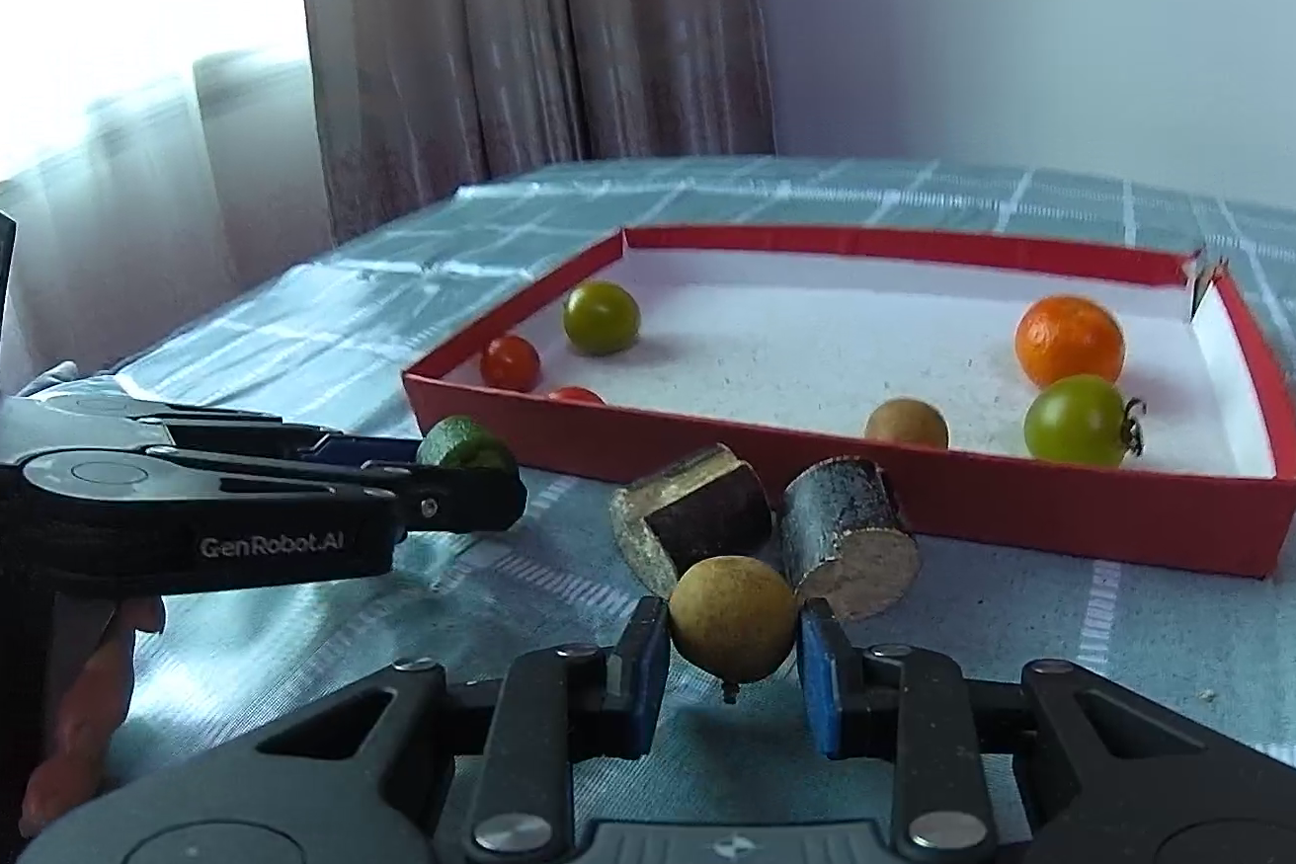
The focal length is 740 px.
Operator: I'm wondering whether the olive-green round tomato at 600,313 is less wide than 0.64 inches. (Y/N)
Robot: N
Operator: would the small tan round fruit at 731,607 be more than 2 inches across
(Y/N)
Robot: N
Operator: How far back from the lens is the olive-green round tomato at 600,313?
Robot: About 12.8 inches
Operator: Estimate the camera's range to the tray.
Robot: About 13.3 inches
